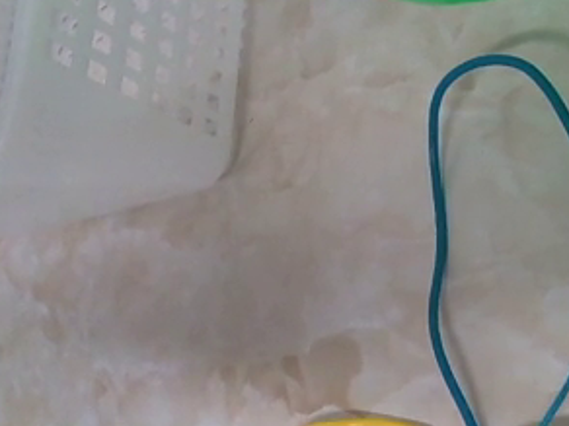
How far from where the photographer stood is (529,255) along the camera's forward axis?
20.9cm

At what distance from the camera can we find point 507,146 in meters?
0.22

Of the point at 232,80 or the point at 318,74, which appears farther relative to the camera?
the point at 232,80

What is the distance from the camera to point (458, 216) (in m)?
0.23

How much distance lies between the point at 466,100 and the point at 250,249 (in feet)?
0.36

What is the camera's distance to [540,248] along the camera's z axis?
0.21m

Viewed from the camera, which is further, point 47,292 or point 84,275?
point 47,292

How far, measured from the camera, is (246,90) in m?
0.33

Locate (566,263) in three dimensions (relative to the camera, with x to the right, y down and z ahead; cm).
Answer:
(7.6, 1.4, 20.0)

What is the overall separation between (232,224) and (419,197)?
9.8 cm

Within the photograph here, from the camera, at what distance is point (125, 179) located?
0.29 meters

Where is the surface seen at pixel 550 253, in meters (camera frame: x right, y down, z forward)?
(0.073, 0.011, 0.204)

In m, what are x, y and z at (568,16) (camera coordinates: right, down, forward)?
(0.082, -0.058, 0.216)

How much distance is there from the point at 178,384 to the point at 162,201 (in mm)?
86

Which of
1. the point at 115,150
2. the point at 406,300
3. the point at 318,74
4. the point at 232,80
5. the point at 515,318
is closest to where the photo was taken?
the point at 515,318

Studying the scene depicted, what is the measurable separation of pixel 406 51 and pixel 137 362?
184 mm

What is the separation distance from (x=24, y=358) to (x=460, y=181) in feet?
0.97

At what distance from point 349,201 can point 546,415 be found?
0.346 ft

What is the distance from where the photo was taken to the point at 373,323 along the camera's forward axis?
0.25 metres

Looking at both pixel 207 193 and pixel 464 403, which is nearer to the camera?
pixel 464 403

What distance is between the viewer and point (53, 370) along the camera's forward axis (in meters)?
0.41

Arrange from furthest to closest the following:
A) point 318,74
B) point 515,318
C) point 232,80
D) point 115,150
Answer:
point 232,80 → point 318,74 → point 115,150 → point 515,318

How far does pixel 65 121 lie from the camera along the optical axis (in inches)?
9.57
